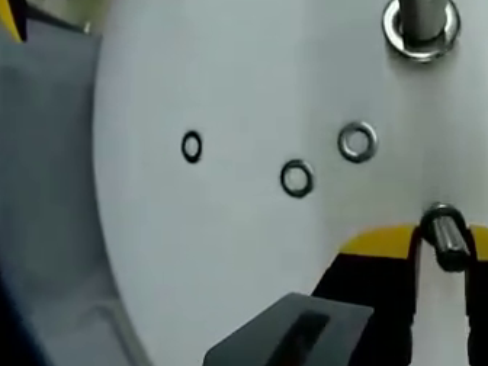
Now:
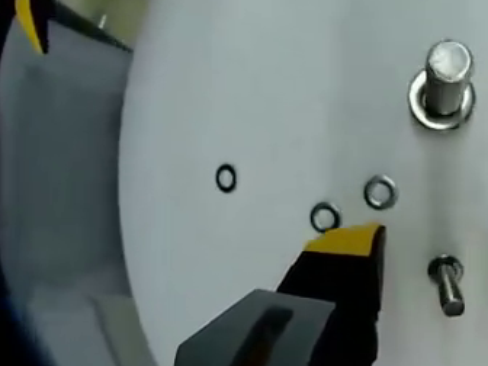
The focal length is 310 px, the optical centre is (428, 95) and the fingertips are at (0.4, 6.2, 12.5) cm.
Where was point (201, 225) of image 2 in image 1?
[171, 204]
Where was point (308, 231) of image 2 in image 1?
[279, 195]
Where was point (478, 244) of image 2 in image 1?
[472, 192]
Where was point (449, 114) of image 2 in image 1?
[431, 39]
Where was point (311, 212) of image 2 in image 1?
[281, 172]
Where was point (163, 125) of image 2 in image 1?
[132, 102]
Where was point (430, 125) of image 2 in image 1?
[410, 54]
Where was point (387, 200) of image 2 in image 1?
[366, 150]
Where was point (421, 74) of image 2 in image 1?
[395, 1]
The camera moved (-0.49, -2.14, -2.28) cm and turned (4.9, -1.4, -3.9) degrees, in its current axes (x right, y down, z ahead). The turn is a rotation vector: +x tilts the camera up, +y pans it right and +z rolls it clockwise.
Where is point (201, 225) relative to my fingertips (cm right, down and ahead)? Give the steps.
In image 1: (171, 204)
Lens distortion: too large to triangulate
Depth by eye: about 15.0 cm
Right of the camera: about -15.0 cm
Down from the camera: about 8.6 cm
From the fingertips = (right, down, depth) - fingertips = (-15.0, 8.6, 15.0) - (0.4, 6.2, 12.5) = (-15.4, 2.4, 2.5) cm
Between the fingers? no
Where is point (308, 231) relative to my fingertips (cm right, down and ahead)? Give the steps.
In image 1: (279, 195)
Lens distortion: noticeable, but triangulation still works here
Corrected for the turn = (279, 195) rotated by (-4.9, 1.4, 3.9) degrees = (276, 213)
Parallax in x = 276 - 308 = -32 px
Pixels from centre = 276 - 428 = -152 px
Depth = (focal length * move right - pixels from centre * move ahead) / parallax = (310 * (-0.49) - (-152) * (-2.28)) / (-32) = (-151.9 - 346.56) / (-32) = -498.46 / (-32) = 15.6 cm
Right of the camera: about -6.9 cm
Down from the camera: about 7.8 cm
From the fingertips = (right, down, depth) - fingertips = (-6.9, 7.8, 15.6) - (0.4, 6.2, 12.5) = (-7.3, 1.6, 3.1) cm
Between the fingers? no
